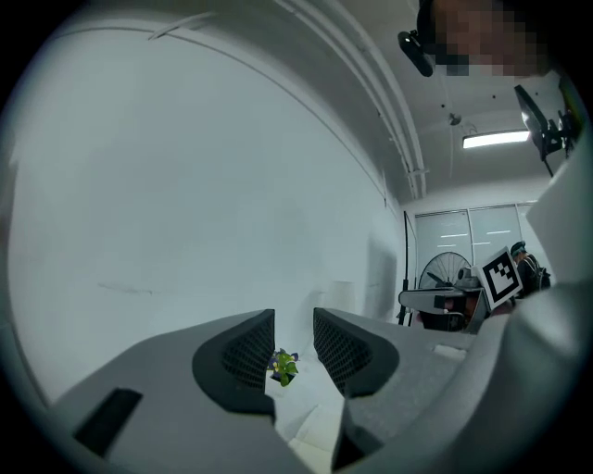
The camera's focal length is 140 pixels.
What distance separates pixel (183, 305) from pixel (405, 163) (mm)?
2733 millimeters
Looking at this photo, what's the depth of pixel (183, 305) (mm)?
303 millimeters
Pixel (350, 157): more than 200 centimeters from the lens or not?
no
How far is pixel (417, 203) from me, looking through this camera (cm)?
244.3 centimeters
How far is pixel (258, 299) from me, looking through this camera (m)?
0.457 meters
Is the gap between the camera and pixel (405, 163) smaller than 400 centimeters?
yes
